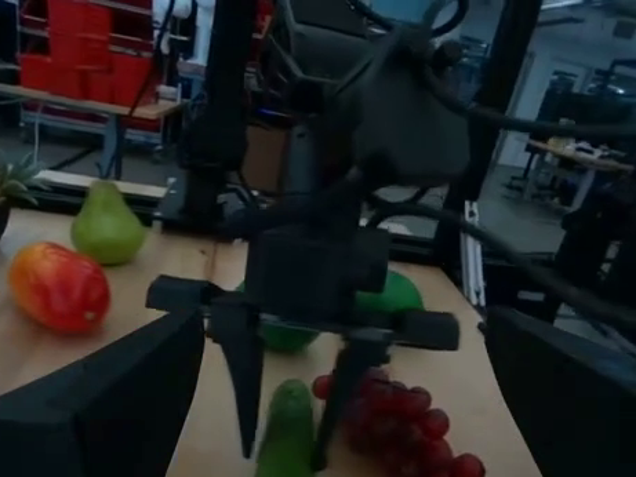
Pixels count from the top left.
lateral correction for the green pear @ x=109, y=233	Left.
hand lateral shift for the fruit @ x=60, y=291	Left by 211 mm.
fingertip plane to the green pear @ x=109, y=233	351 mm.
camera range to the fruit @ x=60, y=291	350 mm.
